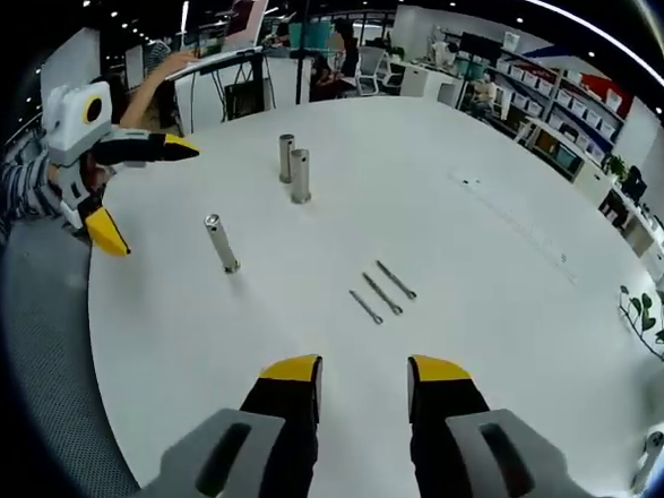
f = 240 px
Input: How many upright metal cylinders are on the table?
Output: There are three upright metal cylinders on the table.
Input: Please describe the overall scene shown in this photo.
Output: A large white table holds several small metal parts, with yellow-tipped gripper fingers reaching in from the bottom edge and another yellow-tipped gripper at the left. Behind the table is an open office area with desks, chairs, shelves and people.
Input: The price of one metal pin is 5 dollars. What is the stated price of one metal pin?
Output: 5 dollars.
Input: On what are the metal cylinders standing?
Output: On the white tabletop.
Input: What is the direct line distance between the cotter pins located at (368, 308) and the spot at (473, 172) in centimeters?
Output: 37.5 centimeters
